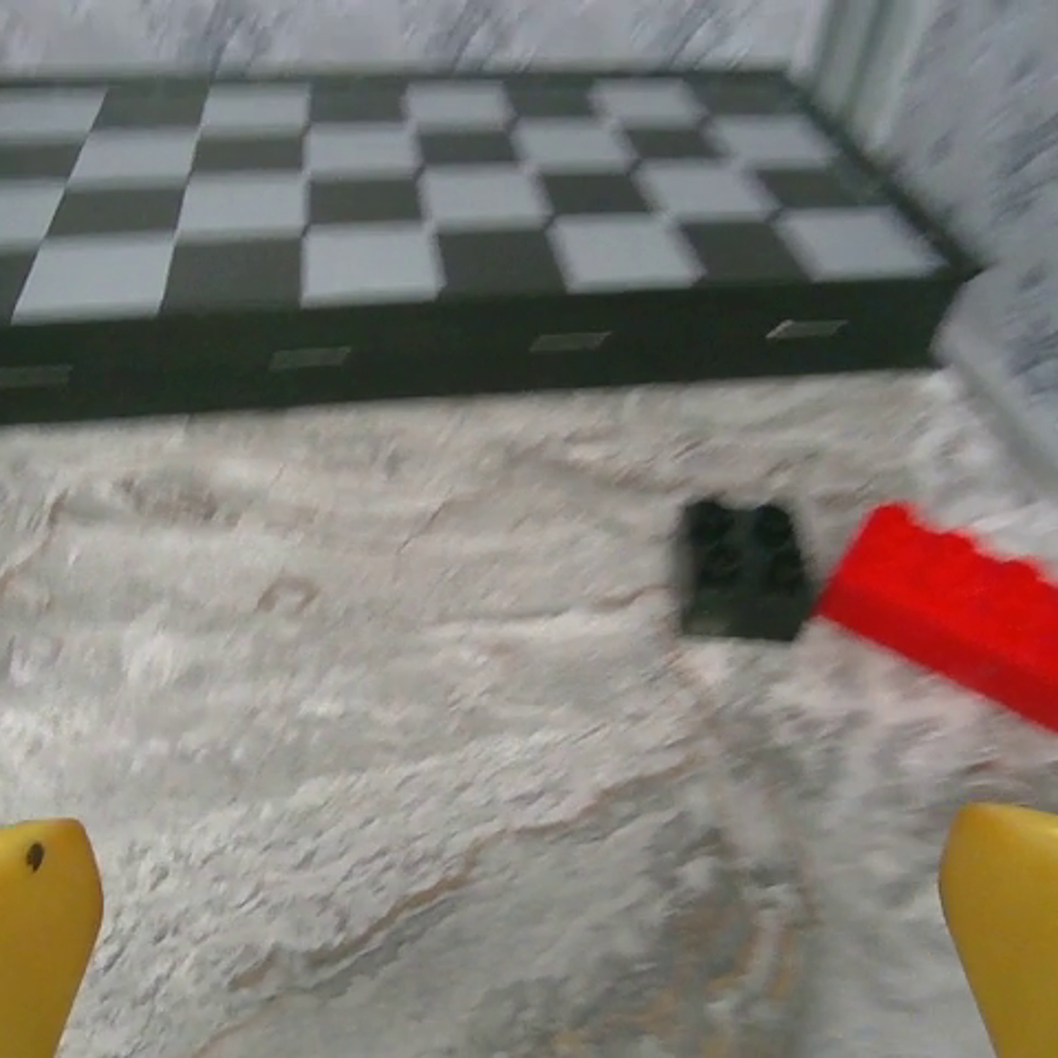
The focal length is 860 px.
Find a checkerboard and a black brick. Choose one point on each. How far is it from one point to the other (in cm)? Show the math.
Checkerboard: pixel (400, 221), depth ~ 28.0 cm
Black brick: pixel (746, 567), depth ~ 21.6 cm
Offset across the image ~ 14.6 cm
Depth offset = 28.0 - 21.6 = 6.4 cm
Total distance = sqrt(offset across the image**2 + depth offset**2) = sqrt(14.6**2 + 6.4**2) = 15.9 cm
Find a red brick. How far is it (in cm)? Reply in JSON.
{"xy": [973, 613], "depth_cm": 20.5}
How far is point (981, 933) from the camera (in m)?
0.087
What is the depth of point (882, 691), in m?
0.211
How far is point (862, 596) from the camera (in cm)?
21.3
